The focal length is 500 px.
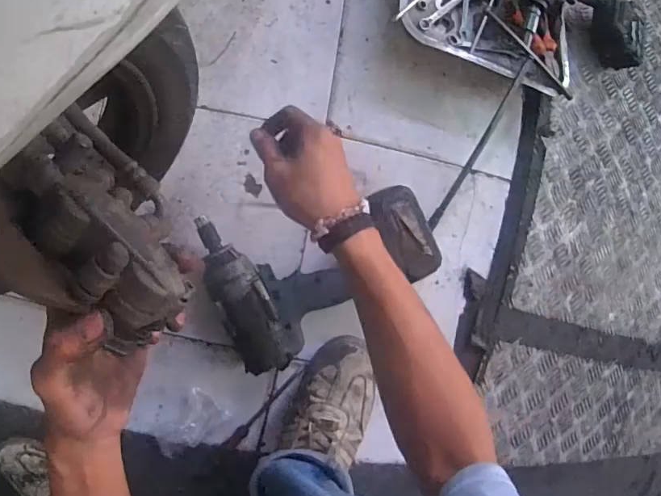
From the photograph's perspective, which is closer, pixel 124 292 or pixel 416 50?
pixel 124 292

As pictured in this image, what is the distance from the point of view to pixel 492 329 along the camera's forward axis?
0.699 m

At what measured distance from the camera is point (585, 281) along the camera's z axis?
28.92 inches

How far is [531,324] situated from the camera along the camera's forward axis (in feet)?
2.347

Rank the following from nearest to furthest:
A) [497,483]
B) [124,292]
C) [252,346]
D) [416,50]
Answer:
1. [124,292]
2. [497,483]
3. [252,346]
4. [416,50]

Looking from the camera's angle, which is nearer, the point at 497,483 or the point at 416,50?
the point at 497,483

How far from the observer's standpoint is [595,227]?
2.415 ft

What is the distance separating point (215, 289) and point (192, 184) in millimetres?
146

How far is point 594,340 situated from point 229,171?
64.9 centimetres

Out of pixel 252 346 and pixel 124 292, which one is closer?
pixel 124 292

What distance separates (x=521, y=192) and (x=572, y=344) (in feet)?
0.866

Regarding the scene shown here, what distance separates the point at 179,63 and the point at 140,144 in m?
0.113

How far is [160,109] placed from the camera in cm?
43.2

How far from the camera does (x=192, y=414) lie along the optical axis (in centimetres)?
59.8

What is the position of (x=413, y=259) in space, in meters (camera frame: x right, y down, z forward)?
(0.101, 0.014, 0.598)

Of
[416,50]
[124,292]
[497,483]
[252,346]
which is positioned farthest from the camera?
[416,50]

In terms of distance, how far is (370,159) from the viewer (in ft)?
2.173

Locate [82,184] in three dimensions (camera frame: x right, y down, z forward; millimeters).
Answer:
(-128, -33, 234)

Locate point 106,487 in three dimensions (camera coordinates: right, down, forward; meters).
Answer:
(-0.153, 0.178, 0.305)

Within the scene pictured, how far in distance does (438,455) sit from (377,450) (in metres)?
0.290

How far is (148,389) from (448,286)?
0.432 m

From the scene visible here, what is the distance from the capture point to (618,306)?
2.477ft

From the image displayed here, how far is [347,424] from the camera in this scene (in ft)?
2.013
